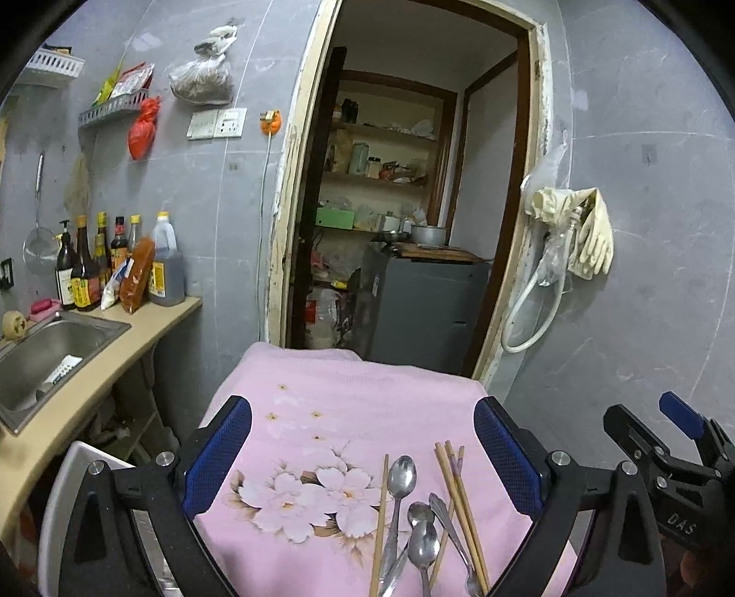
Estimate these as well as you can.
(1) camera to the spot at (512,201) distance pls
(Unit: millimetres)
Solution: Roughly 765 mm.
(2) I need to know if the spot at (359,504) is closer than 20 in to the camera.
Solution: Yes.
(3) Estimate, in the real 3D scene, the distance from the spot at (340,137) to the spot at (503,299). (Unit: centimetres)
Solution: Roughly 158 cm.
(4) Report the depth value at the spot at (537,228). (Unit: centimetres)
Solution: Roughly 70 cm.
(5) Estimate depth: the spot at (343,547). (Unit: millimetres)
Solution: Roughly 218 mm.
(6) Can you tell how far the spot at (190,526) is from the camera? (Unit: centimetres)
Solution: Roughly 4 cm.
